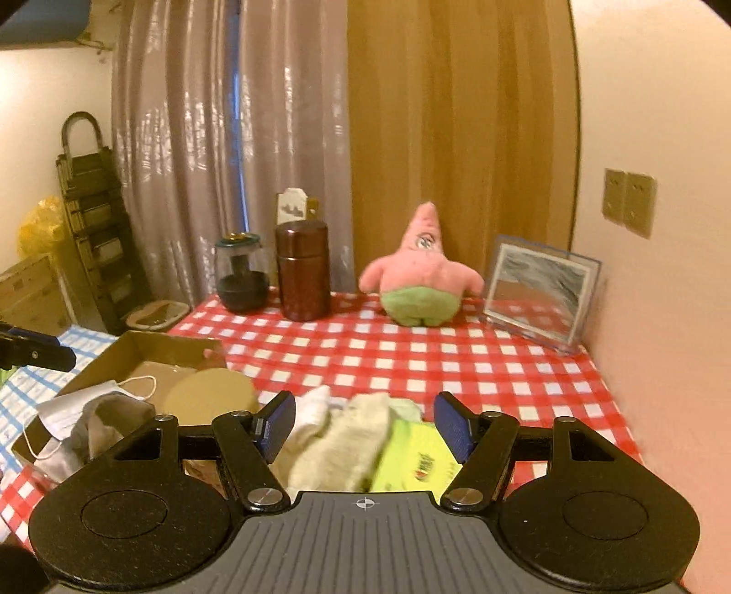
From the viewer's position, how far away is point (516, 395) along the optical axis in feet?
1.522

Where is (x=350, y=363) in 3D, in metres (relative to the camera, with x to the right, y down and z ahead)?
(-0.023, 0.079, 0.565)

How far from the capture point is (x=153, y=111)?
1.497 m

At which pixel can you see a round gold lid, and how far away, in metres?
(207, 395), 0.288 metres

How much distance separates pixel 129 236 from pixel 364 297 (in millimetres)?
2094

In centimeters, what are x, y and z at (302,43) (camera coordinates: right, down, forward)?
(-29.6, -131.6, 124.9)

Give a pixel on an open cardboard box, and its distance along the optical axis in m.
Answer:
(137,354), 0.545 m

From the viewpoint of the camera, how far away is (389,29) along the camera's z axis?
53.5cm

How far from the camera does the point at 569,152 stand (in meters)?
0.574

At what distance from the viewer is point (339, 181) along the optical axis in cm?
153.7

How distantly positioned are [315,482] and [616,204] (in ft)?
1.963

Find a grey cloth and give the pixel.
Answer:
(109, 421)

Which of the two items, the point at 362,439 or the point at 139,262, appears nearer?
the point at 362,439

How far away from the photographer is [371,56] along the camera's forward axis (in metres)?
0.573

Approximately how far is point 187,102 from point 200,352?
67.65 inches

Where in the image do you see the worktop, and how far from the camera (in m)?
(525, 366), 0.523 m

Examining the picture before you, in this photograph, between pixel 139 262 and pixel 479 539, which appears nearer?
pixel 479 539

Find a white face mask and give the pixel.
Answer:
[78, 407]

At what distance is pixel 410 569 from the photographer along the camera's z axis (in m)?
0.040

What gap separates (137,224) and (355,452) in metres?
2.351

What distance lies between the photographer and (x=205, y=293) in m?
1.990

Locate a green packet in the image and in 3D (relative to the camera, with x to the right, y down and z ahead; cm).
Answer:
[418, 456], at (4.7, 12.3, 28.0)

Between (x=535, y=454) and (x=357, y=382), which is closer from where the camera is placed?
(x=535, y=454)
